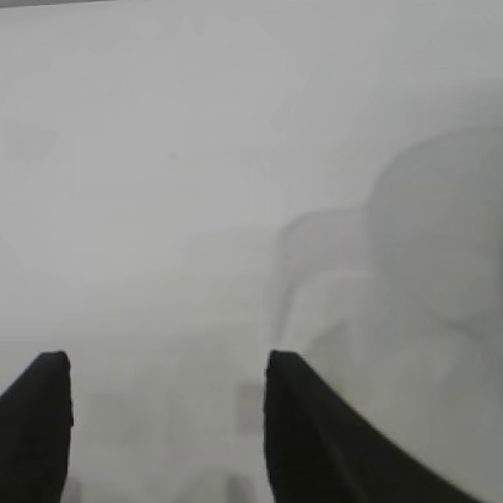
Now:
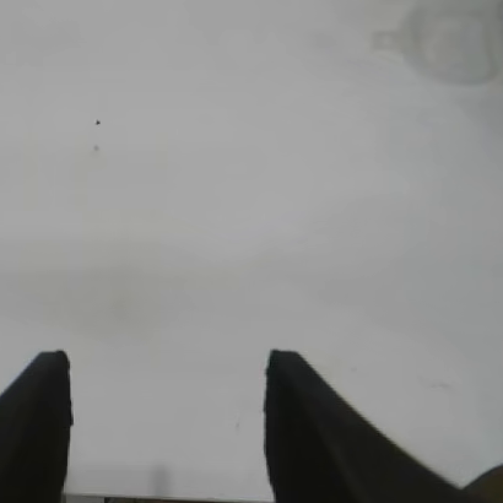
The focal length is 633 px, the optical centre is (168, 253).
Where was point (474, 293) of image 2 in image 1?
out of view
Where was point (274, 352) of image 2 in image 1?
on the gripper
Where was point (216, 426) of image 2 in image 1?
out of view
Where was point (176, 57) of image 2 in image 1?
out of view
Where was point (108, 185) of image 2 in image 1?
out of view
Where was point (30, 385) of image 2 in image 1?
on the gripper
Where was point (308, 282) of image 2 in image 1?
out of view
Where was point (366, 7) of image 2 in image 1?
[205, 334]
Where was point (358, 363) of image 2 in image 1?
out of view
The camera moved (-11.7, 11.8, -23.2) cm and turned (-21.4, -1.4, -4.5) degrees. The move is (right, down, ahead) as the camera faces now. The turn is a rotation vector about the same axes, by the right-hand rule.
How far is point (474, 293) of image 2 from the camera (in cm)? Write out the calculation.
Match in image 1: out of view, so can't triangulate
Depth by eye ~ 34.5 cm
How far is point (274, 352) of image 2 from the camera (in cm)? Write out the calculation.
Match in image 1: it moves with the camera, so can't triangulate
Depth by eye ~ 32.5 cm
